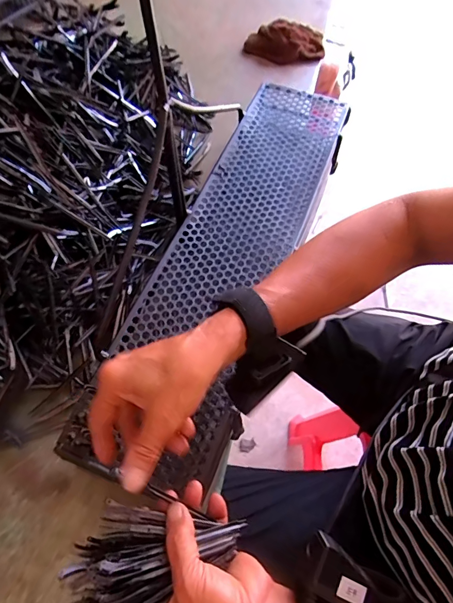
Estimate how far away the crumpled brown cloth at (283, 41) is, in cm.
78.4
